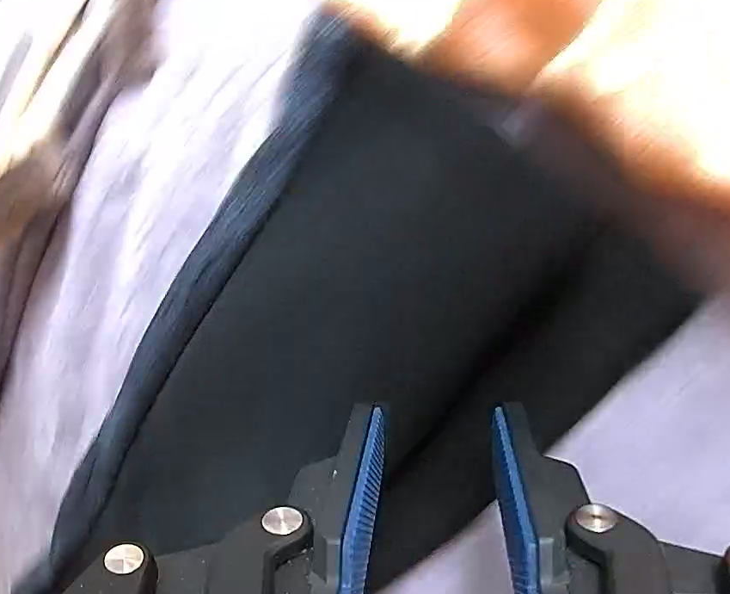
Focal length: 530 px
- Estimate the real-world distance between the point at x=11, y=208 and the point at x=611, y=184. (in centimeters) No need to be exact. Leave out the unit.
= 46
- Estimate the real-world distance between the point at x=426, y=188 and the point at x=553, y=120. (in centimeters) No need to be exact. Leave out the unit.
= 4
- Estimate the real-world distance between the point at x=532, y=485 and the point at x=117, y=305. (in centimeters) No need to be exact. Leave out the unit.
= 32
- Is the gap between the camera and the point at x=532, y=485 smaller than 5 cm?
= No
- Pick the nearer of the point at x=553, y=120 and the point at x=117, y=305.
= point at x=553, y=120
